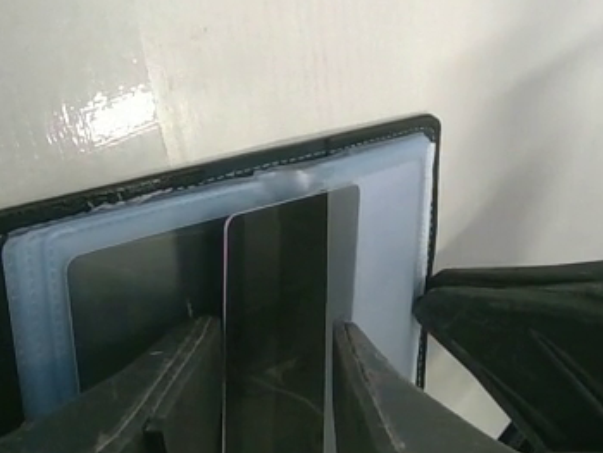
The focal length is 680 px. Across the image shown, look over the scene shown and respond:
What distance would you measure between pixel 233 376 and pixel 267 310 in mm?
18

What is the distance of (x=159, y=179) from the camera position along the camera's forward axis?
14.1cm

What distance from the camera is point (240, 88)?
155 millimetres

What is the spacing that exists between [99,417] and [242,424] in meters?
0.081

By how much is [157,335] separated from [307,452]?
0.069 metres

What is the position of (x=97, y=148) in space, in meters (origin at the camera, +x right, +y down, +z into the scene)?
(-0.039, -0.015, 0.129)

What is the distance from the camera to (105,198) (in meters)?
0.131

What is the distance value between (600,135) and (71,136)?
1.010 ft

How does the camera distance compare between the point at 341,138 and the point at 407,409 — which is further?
the point at 341,138

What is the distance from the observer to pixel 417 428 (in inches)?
3.28

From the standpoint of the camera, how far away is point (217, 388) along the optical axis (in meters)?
0.139

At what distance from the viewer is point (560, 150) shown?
318mm

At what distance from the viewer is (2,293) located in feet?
0.384

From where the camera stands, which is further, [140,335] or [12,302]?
[140,335]

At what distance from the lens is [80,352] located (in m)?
0.127

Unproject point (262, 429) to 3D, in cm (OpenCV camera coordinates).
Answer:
(-1.0, 5.2, 16.9)

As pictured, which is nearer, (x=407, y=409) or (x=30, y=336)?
(x=407, y=409)

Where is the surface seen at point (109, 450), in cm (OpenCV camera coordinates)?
(-2.1, 2.5, 7.4)

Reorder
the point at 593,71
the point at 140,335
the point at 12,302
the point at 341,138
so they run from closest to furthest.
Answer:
1. the point at 12,302
2. the point at 140,335
3. the point at 341,138
4. the point at 593,71

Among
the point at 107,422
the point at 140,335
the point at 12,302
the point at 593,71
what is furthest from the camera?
the point at 593,71

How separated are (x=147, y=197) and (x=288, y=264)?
43mm

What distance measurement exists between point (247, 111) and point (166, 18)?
0.030m

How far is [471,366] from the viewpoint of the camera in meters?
0.216
